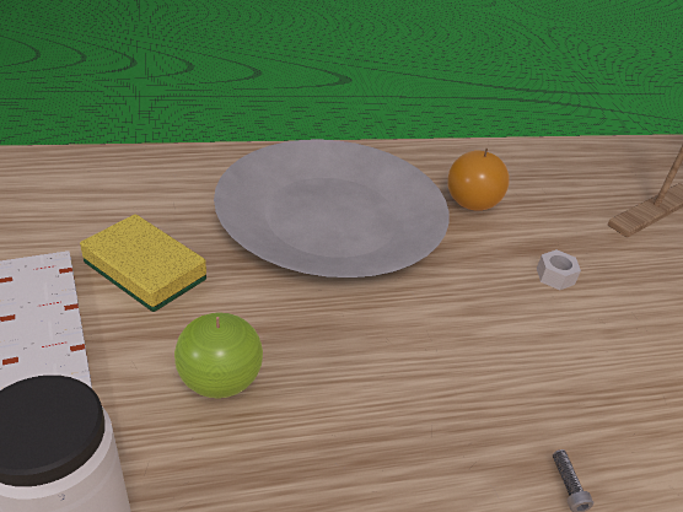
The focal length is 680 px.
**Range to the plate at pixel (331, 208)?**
785 millimeters

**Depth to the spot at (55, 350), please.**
578 millimeters

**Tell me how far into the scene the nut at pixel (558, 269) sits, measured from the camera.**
711 millimeters

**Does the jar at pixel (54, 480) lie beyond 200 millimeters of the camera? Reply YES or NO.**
YES

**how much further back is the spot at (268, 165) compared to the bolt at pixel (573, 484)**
306 millimeters

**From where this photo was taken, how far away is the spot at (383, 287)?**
693 millimeters

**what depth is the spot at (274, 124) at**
2720 millimeters

